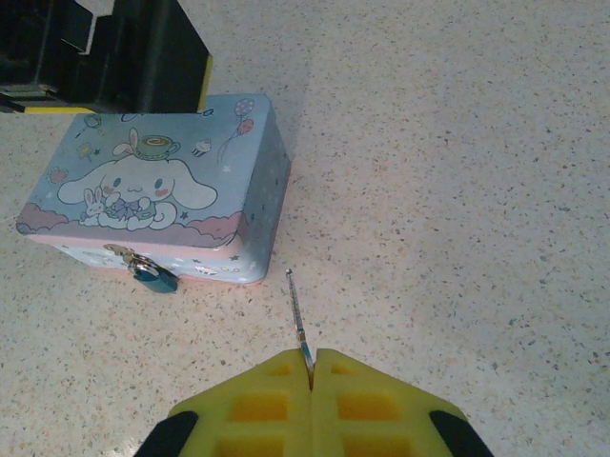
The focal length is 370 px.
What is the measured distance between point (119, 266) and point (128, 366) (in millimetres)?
80

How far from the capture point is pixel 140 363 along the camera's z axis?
0.916 ft

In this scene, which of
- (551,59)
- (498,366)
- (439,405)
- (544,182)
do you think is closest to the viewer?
(439,405)

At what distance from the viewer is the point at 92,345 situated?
293 millimetres

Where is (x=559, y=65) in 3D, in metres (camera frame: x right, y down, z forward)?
(0.227, -0.151, 0.332)

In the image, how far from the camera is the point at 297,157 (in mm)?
341

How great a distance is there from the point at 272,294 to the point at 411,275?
0.104m

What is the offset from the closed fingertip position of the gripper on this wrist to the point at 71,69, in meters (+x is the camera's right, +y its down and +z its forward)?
(-0.108, -0.108, 0.073)

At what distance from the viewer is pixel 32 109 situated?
0.192m

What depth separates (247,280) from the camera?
11.02 inches

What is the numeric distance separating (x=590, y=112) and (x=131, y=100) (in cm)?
34.3

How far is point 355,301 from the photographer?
0.885ft

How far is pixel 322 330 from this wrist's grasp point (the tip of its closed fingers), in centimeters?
17.5

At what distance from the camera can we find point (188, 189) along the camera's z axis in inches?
9.82

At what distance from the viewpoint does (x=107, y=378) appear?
279 mm

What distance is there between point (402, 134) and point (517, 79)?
0.384ft

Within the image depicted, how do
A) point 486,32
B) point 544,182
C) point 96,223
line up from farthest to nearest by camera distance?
point 486,32 > point 544,182 > point 96,223

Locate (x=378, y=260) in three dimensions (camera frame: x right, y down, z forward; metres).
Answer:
(0.054, 0.021, 0.280)

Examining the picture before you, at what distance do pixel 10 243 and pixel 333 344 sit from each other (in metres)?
0.333

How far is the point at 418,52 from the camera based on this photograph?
1.223 ft

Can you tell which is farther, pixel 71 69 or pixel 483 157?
pixel 483 157

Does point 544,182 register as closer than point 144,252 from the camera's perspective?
No

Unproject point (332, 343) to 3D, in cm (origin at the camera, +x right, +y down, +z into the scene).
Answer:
(1.8, 7.7, 25.9)

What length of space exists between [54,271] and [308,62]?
12.73 inches

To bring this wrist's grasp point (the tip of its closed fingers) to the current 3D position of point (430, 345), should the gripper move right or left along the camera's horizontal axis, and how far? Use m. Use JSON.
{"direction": "right", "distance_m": 0.081}

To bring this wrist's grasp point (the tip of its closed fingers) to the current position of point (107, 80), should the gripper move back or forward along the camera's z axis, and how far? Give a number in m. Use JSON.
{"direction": "forward", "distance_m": 0.072}

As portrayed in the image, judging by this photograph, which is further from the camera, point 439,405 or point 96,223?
point 96,223
